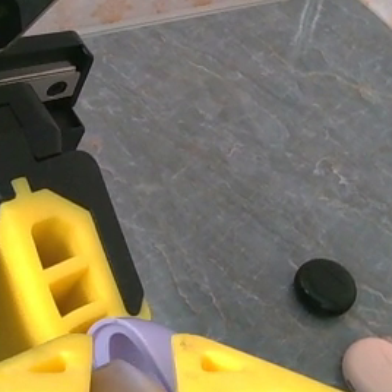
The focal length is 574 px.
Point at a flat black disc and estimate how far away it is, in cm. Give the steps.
Position in the image: (324, 285)
Opposite edges: (304, 307), (344, 268)
Apparent size = sqrt((344 - 304)^2 + (307 - 268)^2) = 56 px
True size: about 4.7 cm
Depth = focal length * true size / apparent size = 574 * 4.7 / 56 = 48.2 cm
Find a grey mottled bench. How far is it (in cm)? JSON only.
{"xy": [248, 168], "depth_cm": 56.4}
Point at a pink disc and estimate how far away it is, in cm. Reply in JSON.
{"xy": [379, 369], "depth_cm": 41.2}
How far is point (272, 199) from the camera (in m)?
0.539
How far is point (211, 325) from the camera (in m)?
0.450
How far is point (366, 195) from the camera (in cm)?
54.8
